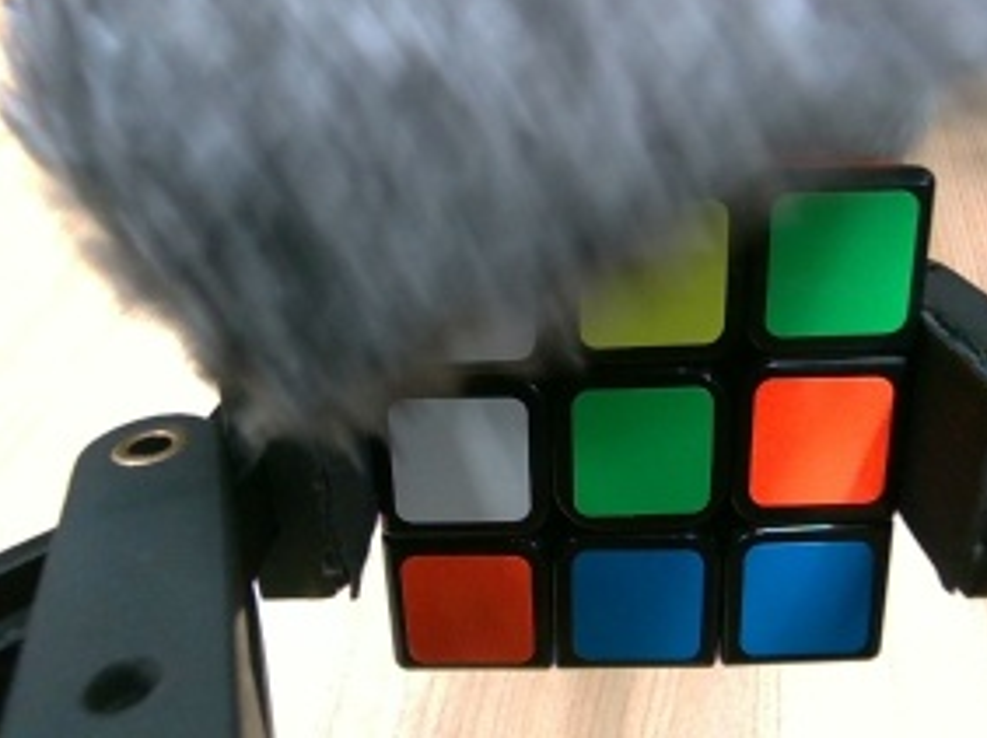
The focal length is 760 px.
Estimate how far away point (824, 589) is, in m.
0.093
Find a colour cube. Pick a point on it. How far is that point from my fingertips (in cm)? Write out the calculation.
Where the fingertips would meet: pixel (638, 332), depth ≈ 11.2 cm
Colour cube: pixel (652, 491), depth ≈ 9.0 cm
Ahead = object depth − fingertip depth = 9.0 − 11.2 = -2.2 cm
Right of the fingertips ≈ 0.0 cm
Down from the fingertips ≈ 1.8 cm
Distance = √(ahead² + right² + down²) = √((-2.2)² + 0.0² + 1.8²) = 2.8 cm
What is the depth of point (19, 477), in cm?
21.7
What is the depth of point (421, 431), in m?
0.088
